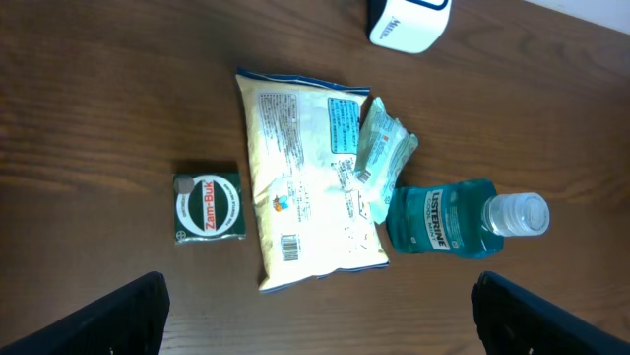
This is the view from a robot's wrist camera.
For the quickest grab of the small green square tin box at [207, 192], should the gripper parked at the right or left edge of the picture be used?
Left.
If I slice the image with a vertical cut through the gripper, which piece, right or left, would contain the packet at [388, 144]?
Right.
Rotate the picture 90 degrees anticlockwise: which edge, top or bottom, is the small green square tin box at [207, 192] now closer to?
Bottom.
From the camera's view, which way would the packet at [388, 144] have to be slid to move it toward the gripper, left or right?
Left.
